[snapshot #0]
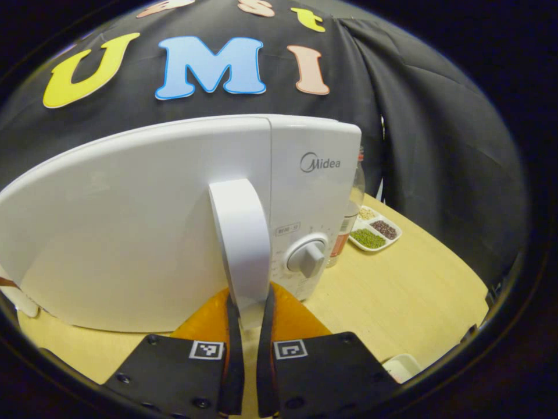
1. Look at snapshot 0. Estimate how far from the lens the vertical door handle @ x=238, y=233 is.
roughly 8.2 centimeters
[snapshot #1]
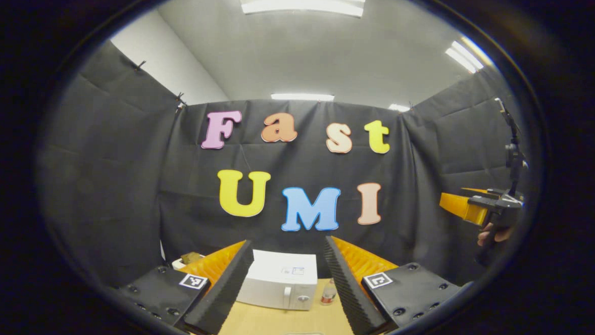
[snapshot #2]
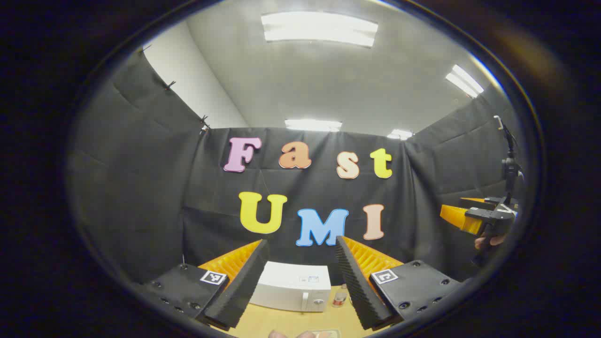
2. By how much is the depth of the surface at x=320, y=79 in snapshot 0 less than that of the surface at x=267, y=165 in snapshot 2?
55.4 centimeters
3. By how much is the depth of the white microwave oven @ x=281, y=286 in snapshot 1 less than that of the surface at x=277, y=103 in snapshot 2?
228.2 centimeters
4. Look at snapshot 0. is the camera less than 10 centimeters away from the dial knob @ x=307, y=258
no
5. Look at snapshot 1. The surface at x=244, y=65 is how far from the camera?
roughly 211.0 centimeters
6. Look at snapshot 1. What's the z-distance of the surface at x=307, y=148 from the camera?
roughly 107.4 centimeters
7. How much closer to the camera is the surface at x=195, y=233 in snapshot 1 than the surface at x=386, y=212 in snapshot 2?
14.7 centimeters
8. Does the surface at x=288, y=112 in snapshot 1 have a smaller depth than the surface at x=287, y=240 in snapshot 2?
no
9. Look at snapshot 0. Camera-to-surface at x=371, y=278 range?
roughly 29.1 centimeters
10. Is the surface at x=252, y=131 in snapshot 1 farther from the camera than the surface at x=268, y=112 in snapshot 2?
no
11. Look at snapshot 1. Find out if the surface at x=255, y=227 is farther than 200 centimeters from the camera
no
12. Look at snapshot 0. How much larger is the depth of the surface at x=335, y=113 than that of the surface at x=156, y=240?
roughly 59.8 centimeters
